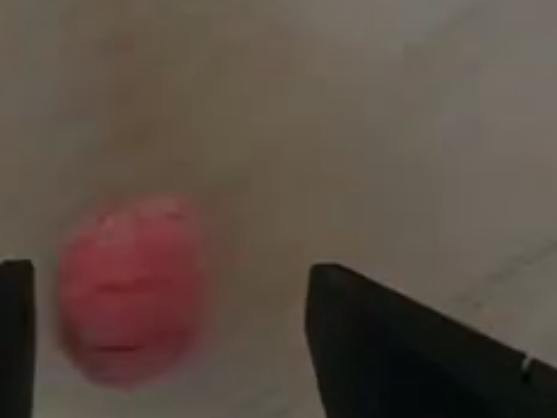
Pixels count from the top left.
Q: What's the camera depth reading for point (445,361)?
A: 0.079 metres
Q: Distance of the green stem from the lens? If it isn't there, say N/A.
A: N/A
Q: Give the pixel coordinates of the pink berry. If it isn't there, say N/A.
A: (133,289)
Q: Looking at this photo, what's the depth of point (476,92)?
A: 0.122 metres
